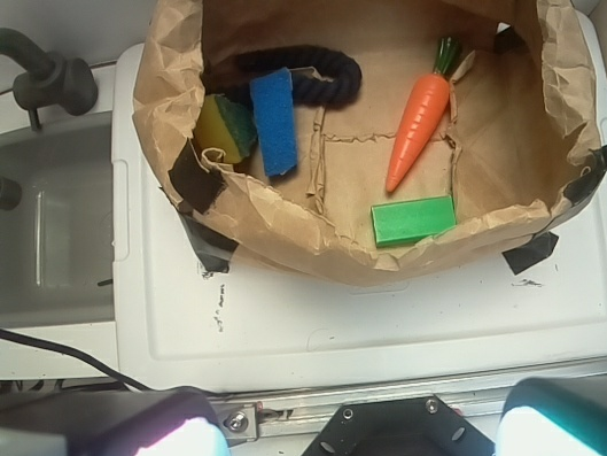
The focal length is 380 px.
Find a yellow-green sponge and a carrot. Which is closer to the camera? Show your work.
Yellow-green sponge: at (225, 126), depth ≈ 24.9 cm
Carrot: at (427, 103), depth ≈ 28.2 cm
Compare the depths: 24.9 < 28.2
Closer to the camera: yellow-green sponge
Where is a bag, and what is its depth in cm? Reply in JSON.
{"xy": [511, 149], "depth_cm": 29.0}
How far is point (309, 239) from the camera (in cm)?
17.2
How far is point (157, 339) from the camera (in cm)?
29.7
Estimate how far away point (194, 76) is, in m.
0.199
